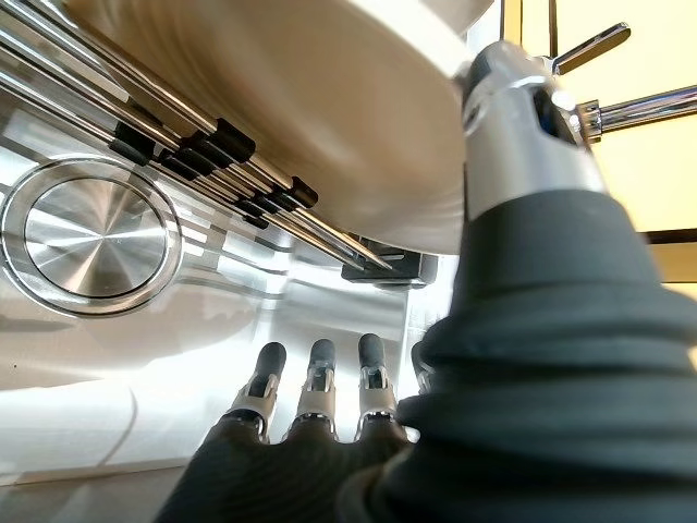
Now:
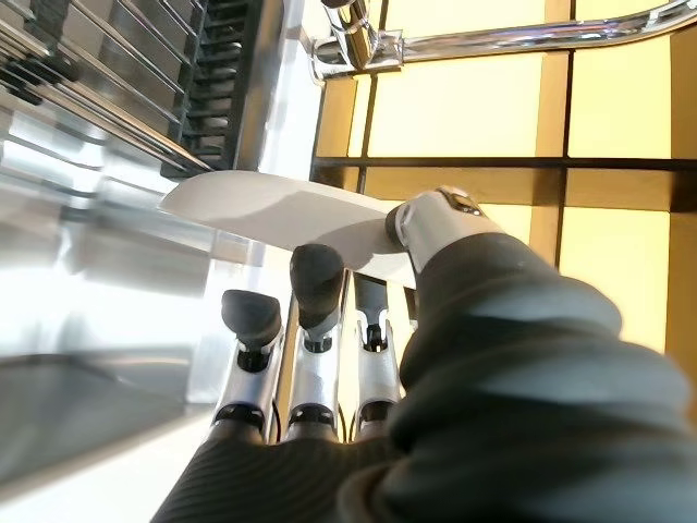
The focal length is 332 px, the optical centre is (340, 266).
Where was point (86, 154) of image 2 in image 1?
[276, 260]
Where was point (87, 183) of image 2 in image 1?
[276, 286]
